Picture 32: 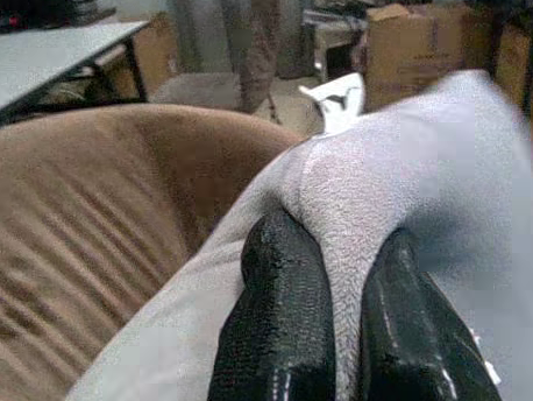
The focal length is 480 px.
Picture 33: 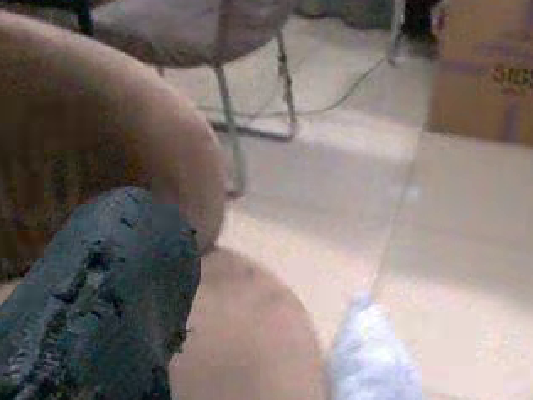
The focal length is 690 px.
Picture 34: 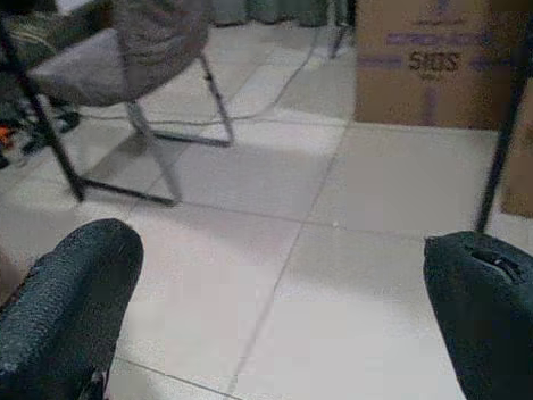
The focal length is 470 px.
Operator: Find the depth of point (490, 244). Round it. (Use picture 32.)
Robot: 11 centimetres
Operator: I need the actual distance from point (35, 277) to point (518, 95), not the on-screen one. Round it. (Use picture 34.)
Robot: 96 centimetres
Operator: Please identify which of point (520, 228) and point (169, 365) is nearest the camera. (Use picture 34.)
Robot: point (169, 365)
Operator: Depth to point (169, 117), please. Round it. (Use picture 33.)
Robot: 91 centimetres
